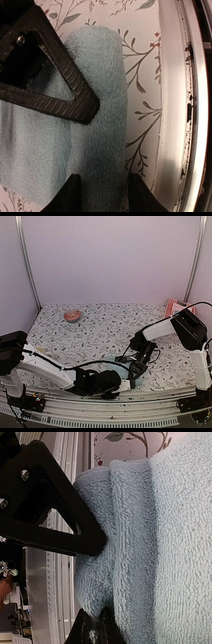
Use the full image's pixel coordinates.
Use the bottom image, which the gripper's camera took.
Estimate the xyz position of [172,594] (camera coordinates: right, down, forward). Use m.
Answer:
(0.033, 0.028, 0.067)

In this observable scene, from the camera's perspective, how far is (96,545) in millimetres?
85

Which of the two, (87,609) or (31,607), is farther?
(31,607)

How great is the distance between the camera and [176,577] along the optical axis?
0.217 feet

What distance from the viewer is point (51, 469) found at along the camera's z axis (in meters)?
0.076

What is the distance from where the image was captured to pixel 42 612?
32.4 centimetres

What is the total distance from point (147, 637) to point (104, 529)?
6.9 cm

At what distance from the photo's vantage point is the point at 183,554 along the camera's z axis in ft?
0.208

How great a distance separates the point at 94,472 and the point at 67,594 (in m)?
0.165

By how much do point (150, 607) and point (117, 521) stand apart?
0.050 meters

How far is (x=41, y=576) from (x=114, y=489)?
0.304 m

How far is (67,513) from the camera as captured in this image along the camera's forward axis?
0.302 ft

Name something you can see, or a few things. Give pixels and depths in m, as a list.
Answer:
- towel (180,542): 0.065 m

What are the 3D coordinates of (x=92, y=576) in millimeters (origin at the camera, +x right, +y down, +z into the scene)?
(-8, 22, 84)

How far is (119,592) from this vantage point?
0.240 feet

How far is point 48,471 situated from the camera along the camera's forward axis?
0.075 metres

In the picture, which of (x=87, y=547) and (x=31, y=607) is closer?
(x=87, y=547)

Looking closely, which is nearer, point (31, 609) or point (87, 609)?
point (87, 609)
